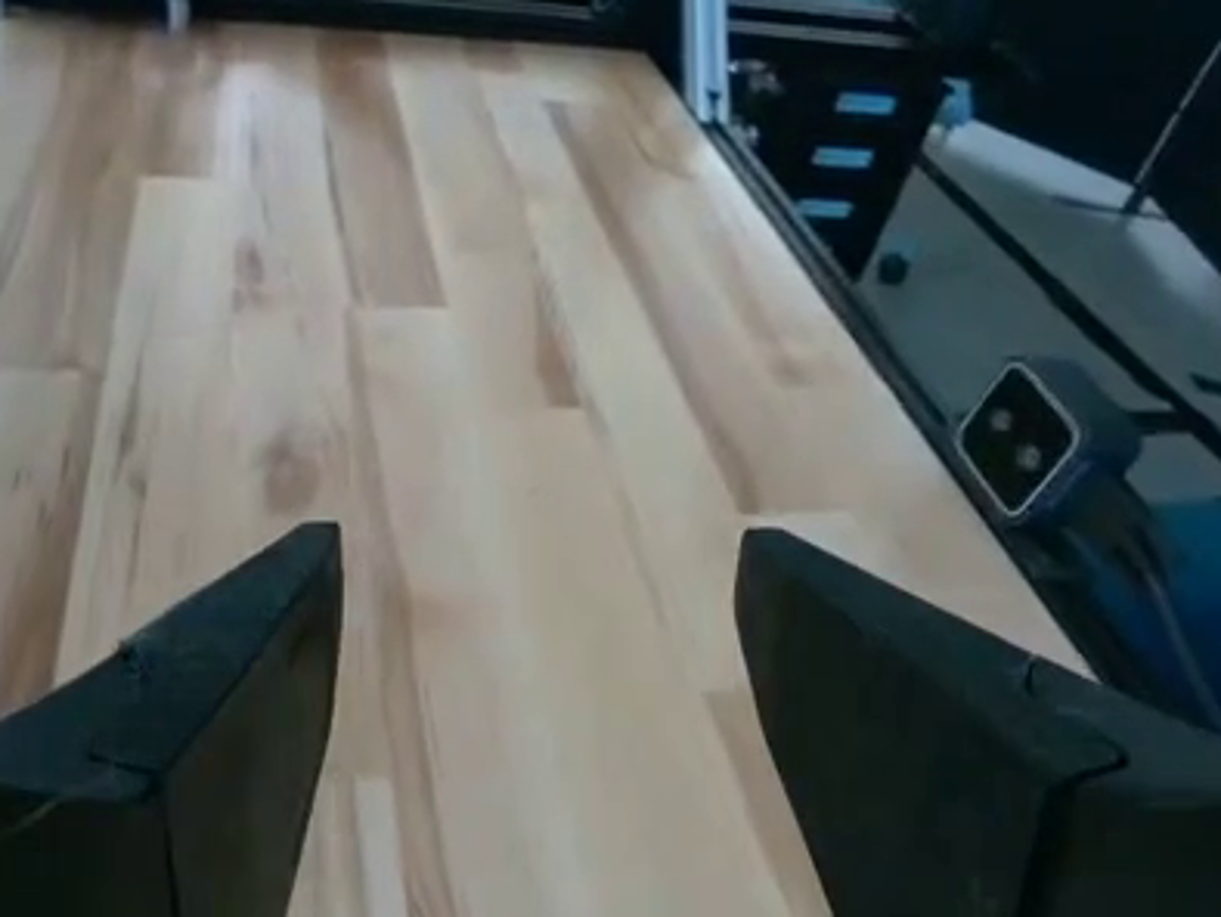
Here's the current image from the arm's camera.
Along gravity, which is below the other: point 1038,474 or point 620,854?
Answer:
Point 620,854.
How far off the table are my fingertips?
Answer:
160 millimeters.
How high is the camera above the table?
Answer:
243 millimeters.
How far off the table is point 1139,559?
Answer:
29 millimeters.
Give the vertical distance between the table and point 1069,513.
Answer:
26 millimeters.
